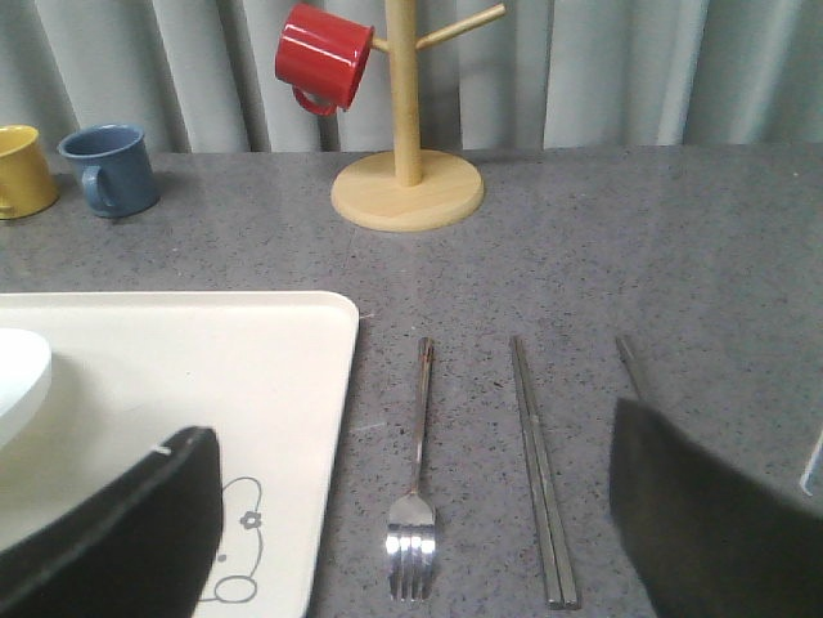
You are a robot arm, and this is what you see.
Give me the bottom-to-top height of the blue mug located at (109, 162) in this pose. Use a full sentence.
The blue mug located at (109, 162) rises 6.4 cm from the work surface.
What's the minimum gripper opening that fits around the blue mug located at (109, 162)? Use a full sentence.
The width of the blue mug located at (109, 162) is 6.4 cm.
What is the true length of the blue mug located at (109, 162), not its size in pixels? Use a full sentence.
The true length of the blue mug located at (109, 162), not its pixel size, is 9.4 cm.
